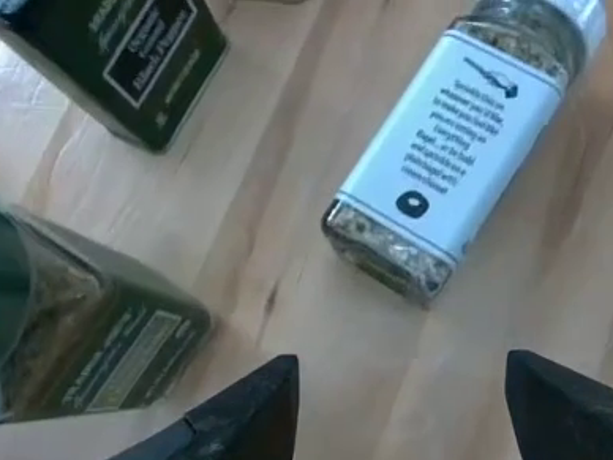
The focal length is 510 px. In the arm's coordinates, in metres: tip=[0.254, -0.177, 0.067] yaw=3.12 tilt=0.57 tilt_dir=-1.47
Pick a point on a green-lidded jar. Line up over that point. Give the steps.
Green-lidded jar: at (10, 323)
Where the gripper would land: (395, 387)
Offset right in the image ≈ -0.075 m
Offset up in the image ≈ 0.010 m
Image right, in the arm's axes = (cos(yaw), sin(yaw)) = (cos(3.12), sin(3.12)) = (-1.000, 0.022)
Image up, in the arm's axes = (-sin(yaw), cos(yaw)) = (-0.022, -1.000)
Move = offset right * image right + offset up * image up = -0.075 * (-1.000, 0.022) + 0.010 * (-0.022, -1.000) = (0.075, -0.012) m
New position = tip + move = (0.254, -0.177) + (0.075, -0.012) = (0.329, -0.189) m
Length of the move = sqrt(0.075^2 + (-0.012)^2) = 0.076 m
Lined up before the move (within 0.02 m)? 0.076 >= 0.02, so no
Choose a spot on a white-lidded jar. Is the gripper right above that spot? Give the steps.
White-lidded jar: at (443, 158)
Where the gripper would land: (395, 387)
Offset right in the image ≈ 0.016 m
Offset up in the image ≈ 0.063 m
Image right, in the arm's axes = (cos(yaw), sin(yaw)) = (cos(3.12), sin(3.12)) = (-1.000, 0.022)
Image up, in the arm's axes = (-sin(yaw), cos(yaw)) = (-0.022, -1.000)
Move = offset right * image right + offset up * image up = 0.016 * (-1.000, 0.022) + 0.063 * (-0.022, -1.000) = (-0.017, -0.063) m
New position = tip + move = (0.254, -0.177) + (-0.017, -0.063) = (0.237, -0.240) m
Length of the move = sqrt((-0.017)^2 + (-0.063)^2) = 0.065 m
Lined up (within 0.02 m)? 0.065 >= 0.02, so no
